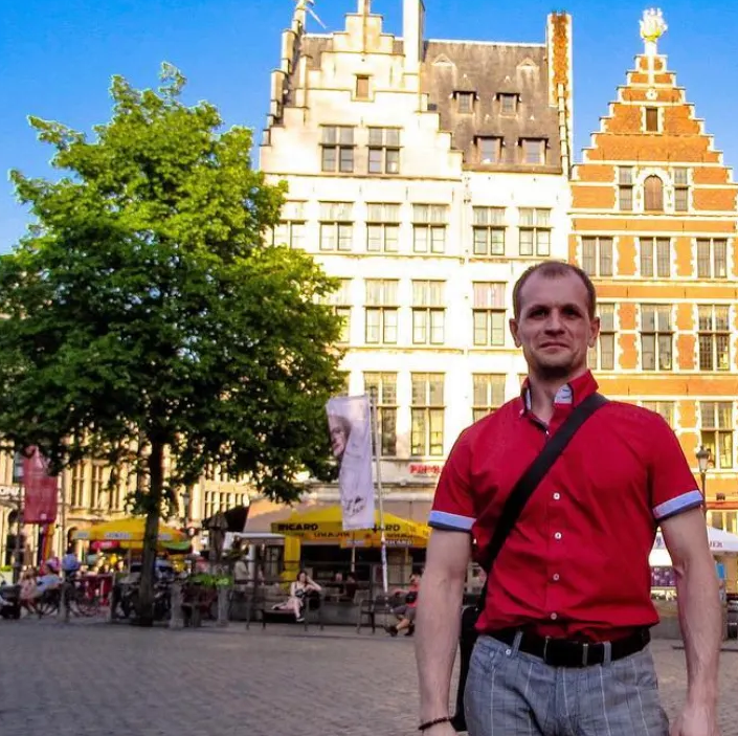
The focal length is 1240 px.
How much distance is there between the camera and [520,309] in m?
3.20

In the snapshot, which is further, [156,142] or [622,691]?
[156,142]

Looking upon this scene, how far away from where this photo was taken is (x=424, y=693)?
9.94 ft

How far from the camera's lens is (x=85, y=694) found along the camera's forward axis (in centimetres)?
1242

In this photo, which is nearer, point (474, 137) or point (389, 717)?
point (389, 717)

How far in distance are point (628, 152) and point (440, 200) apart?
683 cm

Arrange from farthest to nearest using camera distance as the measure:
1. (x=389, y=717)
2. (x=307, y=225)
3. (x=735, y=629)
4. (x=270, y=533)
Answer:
(x=307, y=225)
(x=270, y=533)
(x=735, y=629)
(x=389, y=717)

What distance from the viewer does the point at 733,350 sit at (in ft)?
139

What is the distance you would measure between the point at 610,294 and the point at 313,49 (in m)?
15.3

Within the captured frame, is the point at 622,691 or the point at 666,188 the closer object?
the point at 622,691

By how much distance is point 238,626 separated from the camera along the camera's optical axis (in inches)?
1120

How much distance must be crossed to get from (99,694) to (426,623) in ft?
33.4

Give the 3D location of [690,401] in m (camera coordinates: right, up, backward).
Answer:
(10.90, -1.14, -42.07)

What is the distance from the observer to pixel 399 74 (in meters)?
44.5

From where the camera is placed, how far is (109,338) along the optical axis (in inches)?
1057

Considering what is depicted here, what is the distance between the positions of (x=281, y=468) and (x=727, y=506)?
1850 centimetres

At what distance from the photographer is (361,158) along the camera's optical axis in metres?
43.8

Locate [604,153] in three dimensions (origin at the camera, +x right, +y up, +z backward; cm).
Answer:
(827, 753, -4374)

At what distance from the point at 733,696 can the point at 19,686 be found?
7.92 metres

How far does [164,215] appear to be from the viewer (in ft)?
96.8

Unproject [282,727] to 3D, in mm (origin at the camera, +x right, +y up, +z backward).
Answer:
(-735, -3036, -10379)

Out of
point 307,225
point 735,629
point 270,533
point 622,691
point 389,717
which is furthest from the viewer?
point 307,225

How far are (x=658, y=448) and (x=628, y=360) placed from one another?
40448 millimetres
